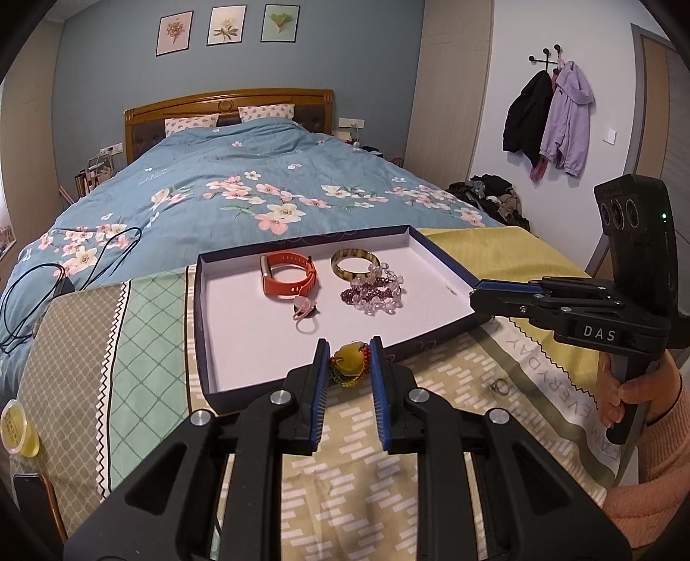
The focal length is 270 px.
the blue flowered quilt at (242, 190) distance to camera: 0.68 meters
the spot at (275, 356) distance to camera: 0.22 meters
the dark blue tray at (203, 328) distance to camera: 0.20 meters
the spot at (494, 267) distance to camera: 0.38 meters
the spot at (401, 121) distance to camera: 2.32 meters
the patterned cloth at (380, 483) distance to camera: 0.14 meters
